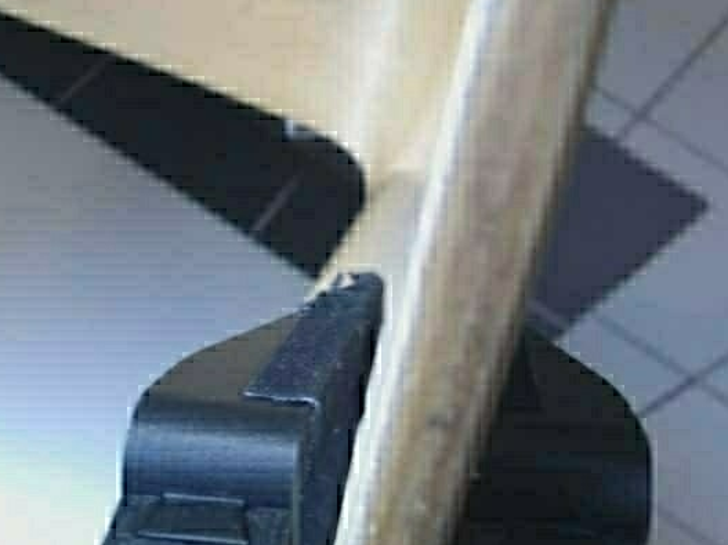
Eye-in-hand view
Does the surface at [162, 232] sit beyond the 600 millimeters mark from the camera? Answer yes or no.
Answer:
yes
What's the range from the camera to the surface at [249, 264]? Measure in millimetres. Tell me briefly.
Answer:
Around 1028 millimeters.
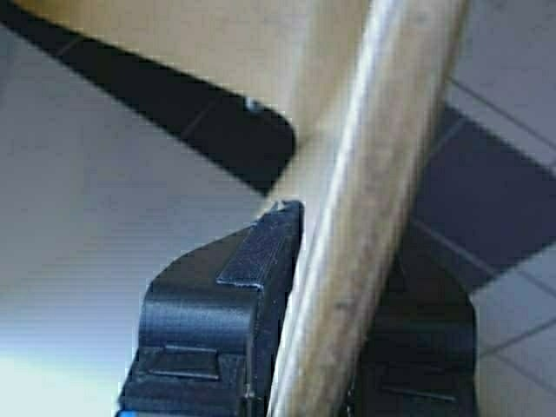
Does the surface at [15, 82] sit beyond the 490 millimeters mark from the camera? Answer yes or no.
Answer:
yes
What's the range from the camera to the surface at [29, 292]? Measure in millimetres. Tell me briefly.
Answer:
Around 772 millimeters.
